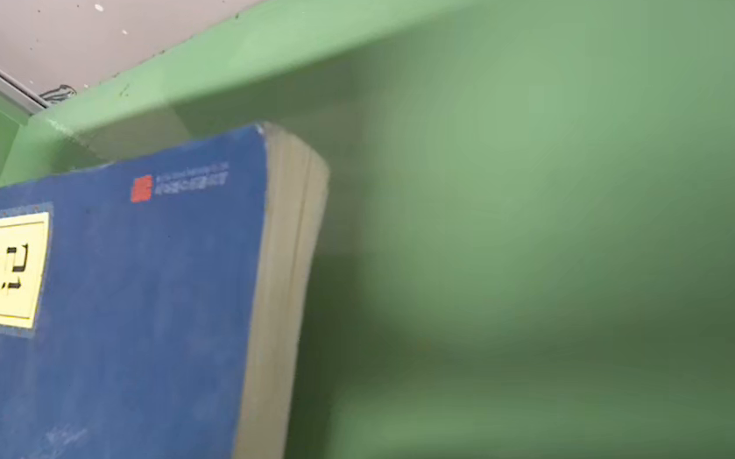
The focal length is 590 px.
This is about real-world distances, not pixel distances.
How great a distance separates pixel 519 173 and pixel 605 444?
4.7cm

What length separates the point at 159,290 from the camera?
0.12 m

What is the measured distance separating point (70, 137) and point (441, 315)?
0.645 feet

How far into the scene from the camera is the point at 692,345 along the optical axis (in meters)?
0.10

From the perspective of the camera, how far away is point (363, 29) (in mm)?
163

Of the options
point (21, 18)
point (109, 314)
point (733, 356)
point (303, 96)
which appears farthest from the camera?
point (21, 18)

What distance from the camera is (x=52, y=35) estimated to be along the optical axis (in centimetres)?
56.6

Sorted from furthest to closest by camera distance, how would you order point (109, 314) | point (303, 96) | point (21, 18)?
point (21, 18), point (303, 96), point (109, 314)

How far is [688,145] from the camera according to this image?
113 millimetres

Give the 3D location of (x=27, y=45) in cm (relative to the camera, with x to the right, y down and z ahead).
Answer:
(-36.9, -19.3, 58.4)

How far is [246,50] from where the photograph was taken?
0.621 feet

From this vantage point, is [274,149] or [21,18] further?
[21,18]

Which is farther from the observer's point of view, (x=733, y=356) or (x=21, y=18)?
(x=21, y=18)

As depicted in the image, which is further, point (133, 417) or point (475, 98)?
point (475, 98)

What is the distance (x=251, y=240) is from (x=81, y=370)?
2.17 inches

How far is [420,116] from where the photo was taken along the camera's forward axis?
14.3 centimetres

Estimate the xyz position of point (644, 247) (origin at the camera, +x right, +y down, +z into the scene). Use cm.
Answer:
(4.0, 0.3, 10.9)

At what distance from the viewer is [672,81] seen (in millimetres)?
118

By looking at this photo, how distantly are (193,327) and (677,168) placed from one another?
83mm

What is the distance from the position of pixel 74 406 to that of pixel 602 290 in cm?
10.7

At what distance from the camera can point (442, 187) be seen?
13.2 cm

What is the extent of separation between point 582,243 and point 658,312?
0.049 feet

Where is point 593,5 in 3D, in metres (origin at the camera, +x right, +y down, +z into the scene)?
(0.039, -0.039, 0.132)
